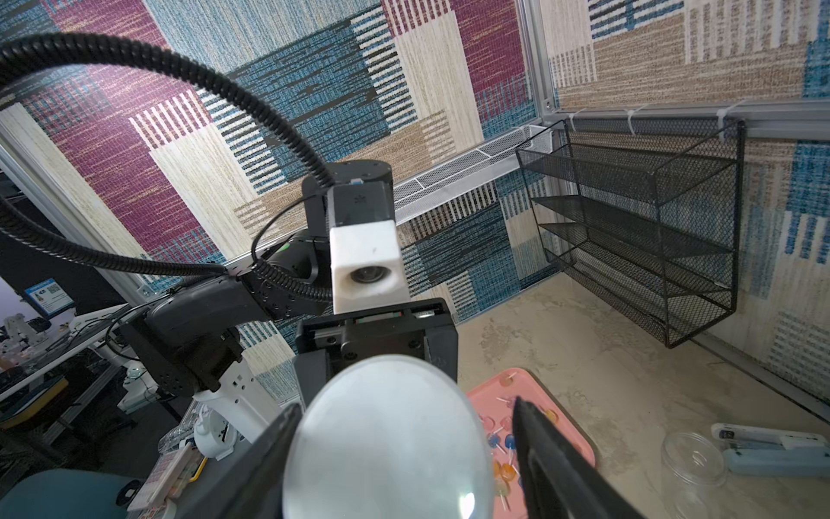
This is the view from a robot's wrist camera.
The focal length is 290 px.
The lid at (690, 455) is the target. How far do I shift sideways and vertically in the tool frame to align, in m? right 0.322 m, down 0.253 m
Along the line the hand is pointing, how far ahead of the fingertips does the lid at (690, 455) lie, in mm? ~145 mm
